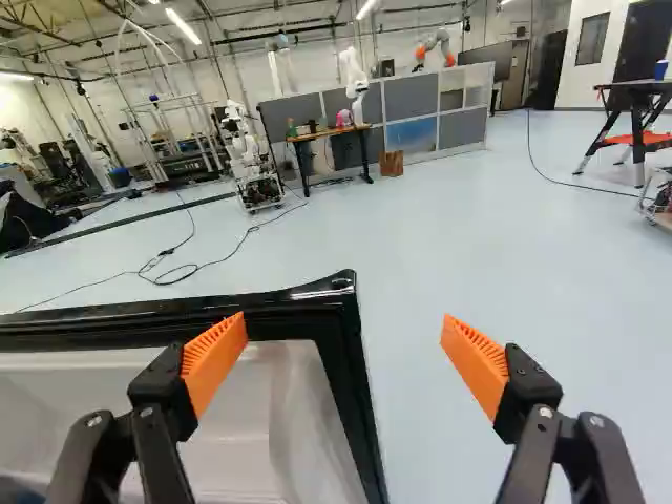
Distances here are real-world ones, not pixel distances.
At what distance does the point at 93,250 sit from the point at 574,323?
439.3 cm

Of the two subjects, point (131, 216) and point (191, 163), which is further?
point (191, 163)

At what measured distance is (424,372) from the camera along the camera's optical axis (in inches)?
38.35

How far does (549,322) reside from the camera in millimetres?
1095

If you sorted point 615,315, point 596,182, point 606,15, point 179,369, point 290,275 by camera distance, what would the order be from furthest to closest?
point 606,15 > point 596,182 > point 290,275 > point 615,315 > point 179,369

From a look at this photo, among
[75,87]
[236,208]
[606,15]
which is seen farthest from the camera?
[75,87]

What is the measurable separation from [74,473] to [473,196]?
2855 millimetres

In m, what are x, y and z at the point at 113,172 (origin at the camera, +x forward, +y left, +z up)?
(5.982, 5.749, 2.300)

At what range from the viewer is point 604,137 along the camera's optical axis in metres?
2.196

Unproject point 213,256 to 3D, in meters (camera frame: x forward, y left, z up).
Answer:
(2.232, 1.199, 0.079)

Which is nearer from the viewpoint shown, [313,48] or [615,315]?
[615,315]

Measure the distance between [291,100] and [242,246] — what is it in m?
2.185

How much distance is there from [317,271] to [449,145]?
11.308 feet

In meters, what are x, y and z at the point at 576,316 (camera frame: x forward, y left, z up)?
(1.096, -1.019, -0.225)

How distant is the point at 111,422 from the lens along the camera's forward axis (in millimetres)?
99

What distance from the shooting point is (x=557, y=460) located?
0.102m

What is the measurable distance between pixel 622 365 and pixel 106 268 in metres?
3.646

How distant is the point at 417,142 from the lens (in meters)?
3.831

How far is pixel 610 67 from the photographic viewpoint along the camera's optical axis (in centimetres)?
514.5

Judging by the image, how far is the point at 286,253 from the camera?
207.8 centimetres

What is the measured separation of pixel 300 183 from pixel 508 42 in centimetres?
742.7

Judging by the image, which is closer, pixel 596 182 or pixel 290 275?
pixel 290 275

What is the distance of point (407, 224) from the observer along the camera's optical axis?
2.194 meters
